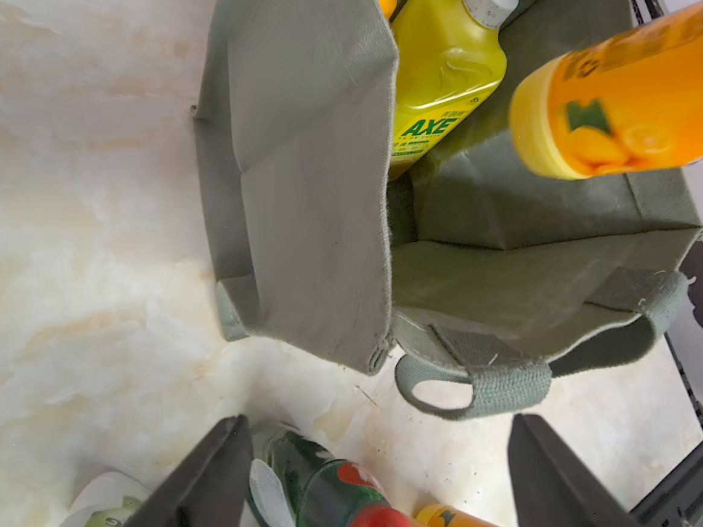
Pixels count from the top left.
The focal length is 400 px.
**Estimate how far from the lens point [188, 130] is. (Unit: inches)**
15.1 inches

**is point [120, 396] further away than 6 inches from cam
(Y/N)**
Y

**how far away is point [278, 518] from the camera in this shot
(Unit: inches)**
10.0 inches

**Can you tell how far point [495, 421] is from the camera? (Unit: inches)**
18.0 inches

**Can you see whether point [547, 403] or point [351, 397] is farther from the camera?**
point [547, 403]

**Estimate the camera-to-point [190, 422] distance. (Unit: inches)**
13.3 inches

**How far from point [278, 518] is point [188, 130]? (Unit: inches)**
12.2 inches

